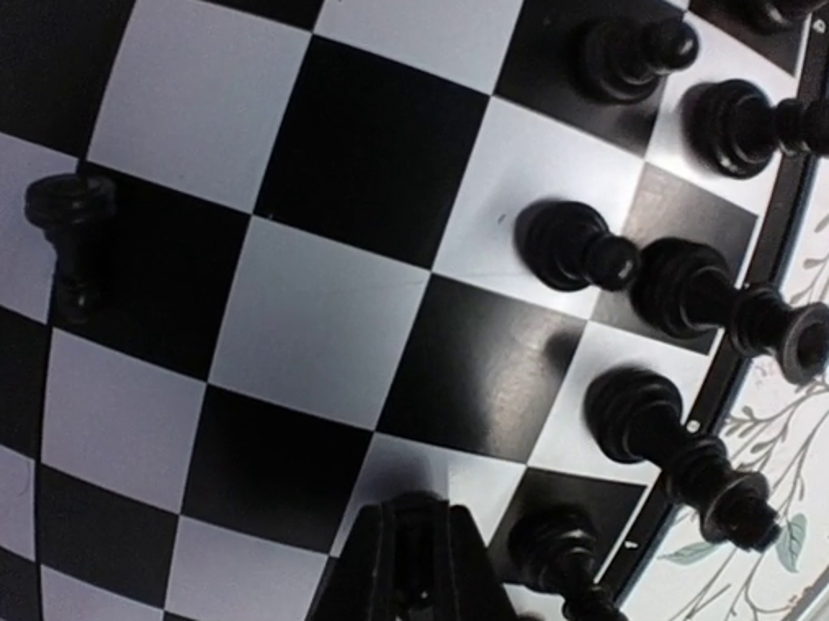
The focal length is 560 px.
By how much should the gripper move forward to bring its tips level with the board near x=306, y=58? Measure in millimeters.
29 mm
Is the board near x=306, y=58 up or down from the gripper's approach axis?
up
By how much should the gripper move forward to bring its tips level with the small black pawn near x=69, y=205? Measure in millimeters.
9 mm
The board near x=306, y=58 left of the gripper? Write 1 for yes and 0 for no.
1
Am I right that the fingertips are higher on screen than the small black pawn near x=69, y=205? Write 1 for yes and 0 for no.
0
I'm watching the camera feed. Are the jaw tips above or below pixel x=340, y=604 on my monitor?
above
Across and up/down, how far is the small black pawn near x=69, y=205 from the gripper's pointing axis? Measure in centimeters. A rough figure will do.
left: 5 cm and up: 6 cm
